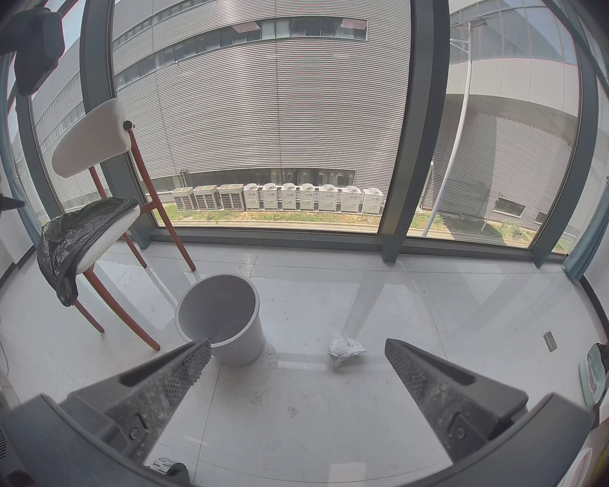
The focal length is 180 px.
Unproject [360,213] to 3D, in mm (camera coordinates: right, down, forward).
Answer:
(274, -150, 890)

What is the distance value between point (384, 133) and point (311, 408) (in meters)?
0.994

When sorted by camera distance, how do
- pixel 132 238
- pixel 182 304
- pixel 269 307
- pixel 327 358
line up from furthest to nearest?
pixel 132 238 → pixel 269 307 → pixel 327 358 → pixel 182 304

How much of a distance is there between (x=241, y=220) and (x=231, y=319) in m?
0.543

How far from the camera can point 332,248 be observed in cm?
92.5

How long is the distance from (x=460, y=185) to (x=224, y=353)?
3.842ft

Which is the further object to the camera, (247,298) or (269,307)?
(269,307)

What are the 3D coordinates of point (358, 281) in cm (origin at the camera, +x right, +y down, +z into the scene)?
(23.5, 16.2, 77.8)

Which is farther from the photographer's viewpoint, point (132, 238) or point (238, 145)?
point (132, 238)

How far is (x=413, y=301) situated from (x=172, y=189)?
1307 millimetres

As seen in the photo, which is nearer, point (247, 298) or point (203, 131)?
point (247, 298)

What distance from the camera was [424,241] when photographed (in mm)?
930

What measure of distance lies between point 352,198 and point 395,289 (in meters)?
0.455

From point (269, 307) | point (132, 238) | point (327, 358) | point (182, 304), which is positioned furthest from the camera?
point (132, 238)

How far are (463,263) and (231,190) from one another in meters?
1.318

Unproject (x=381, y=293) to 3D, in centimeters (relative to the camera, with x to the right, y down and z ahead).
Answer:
(32.1, 20.6, 72.4)

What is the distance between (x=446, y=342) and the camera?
0.535 meters

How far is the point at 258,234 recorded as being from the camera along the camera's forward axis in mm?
948

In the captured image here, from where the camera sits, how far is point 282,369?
0.496 meters

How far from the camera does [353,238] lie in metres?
0.933

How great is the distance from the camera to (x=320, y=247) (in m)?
0.926

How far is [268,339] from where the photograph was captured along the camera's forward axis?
1.882ft

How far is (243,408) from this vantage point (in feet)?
1.296
